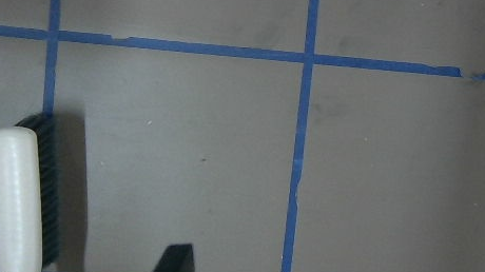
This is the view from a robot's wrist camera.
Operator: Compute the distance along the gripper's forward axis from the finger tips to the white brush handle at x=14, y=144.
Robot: 25.3 cm
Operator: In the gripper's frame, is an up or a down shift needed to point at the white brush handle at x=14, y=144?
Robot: down
